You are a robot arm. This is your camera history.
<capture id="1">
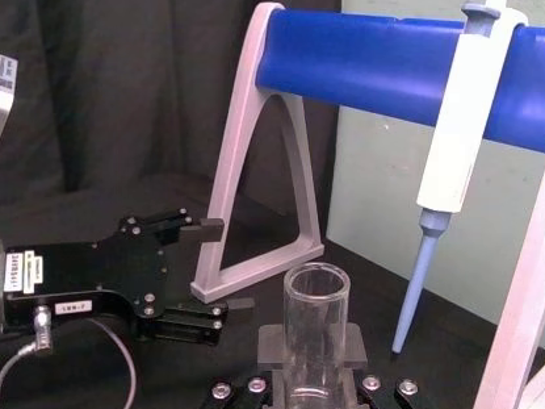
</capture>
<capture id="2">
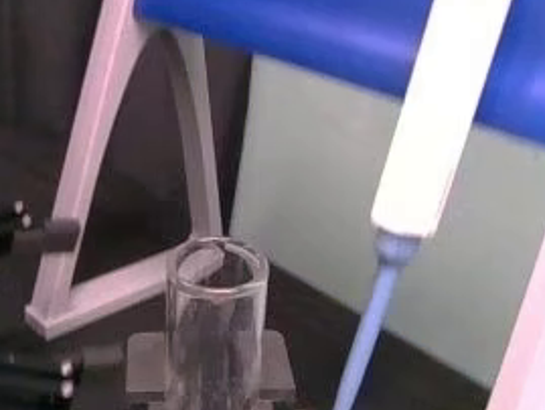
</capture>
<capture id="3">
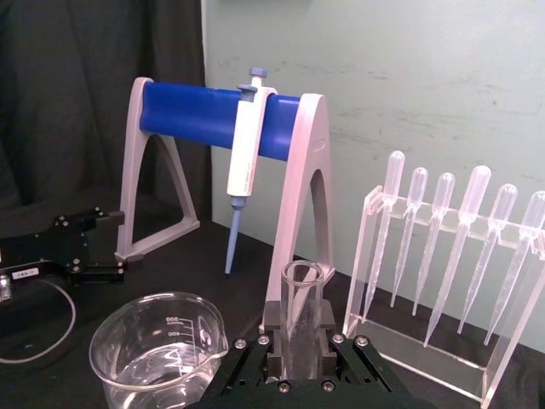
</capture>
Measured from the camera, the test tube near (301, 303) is 13.7cm away.
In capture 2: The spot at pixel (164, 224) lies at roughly 68.3cm from the camera.
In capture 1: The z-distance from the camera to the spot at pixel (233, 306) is 34.9cm.
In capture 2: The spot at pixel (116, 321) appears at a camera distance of 54.9cm.
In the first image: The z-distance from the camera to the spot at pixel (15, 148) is 70.3cm.
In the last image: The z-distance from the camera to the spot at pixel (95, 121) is 78.9cm.
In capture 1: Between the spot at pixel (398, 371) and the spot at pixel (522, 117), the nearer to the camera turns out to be the spot at pixel (522, 117).
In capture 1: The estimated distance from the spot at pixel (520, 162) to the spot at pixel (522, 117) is 49.9cm.
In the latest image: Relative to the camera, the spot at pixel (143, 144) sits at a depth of 51.6cm.
